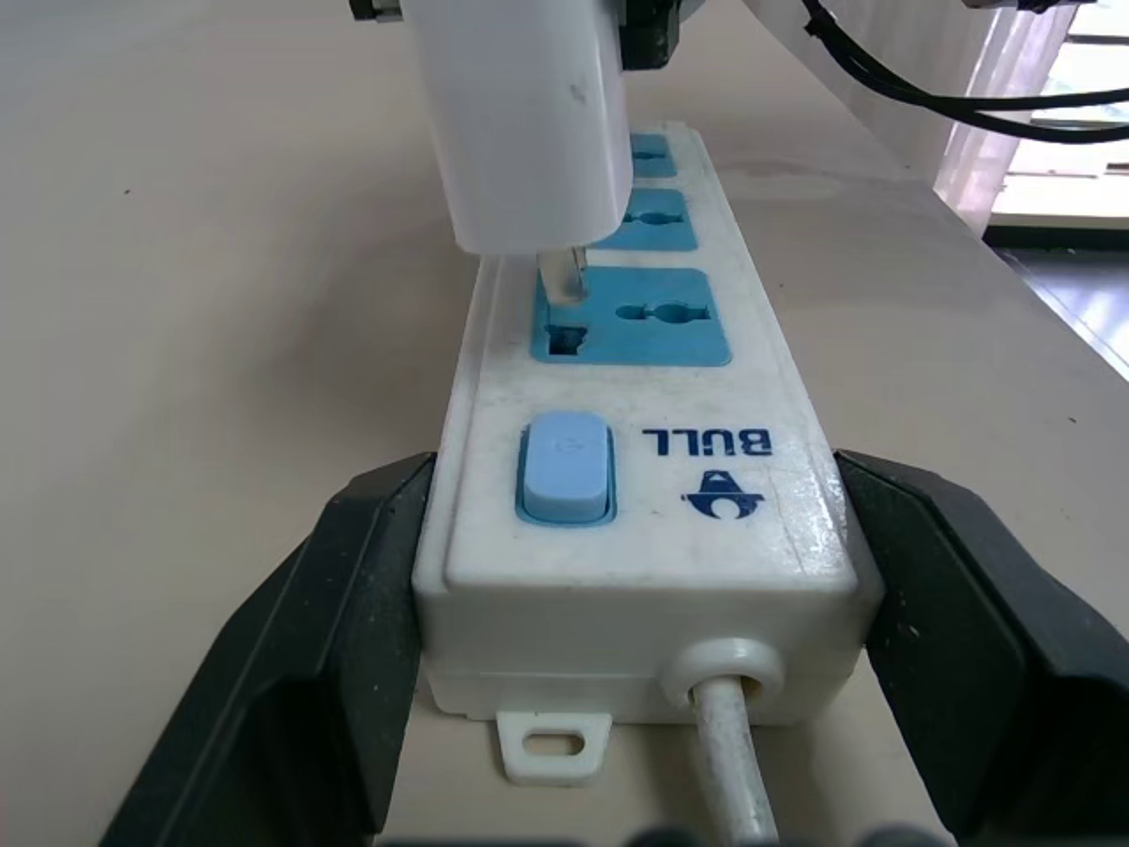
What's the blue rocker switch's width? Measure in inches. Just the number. 0.5
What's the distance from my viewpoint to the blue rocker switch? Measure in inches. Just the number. 3.5
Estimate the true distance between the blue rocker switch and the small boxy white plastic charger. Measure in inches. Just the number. 1.7
